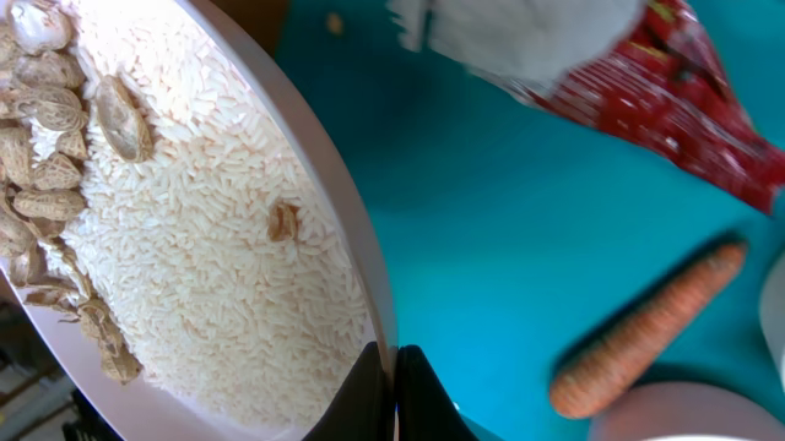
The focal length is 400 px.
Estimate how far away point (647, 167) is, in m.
0.182
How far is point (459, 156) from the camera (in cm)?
20.5
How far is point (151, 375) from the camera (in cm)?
14.0
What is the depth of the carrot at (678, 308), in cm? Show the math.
Real span ≈ 12.4 cm
Edge pixels: (556, 411), (745, 253)
Span in the image = √((745 - 556)² + (411 - 253)²) = 246 px
Depth = focal length × real span / span in the image = 400 × 12.4 / 246 = 20.2 cm
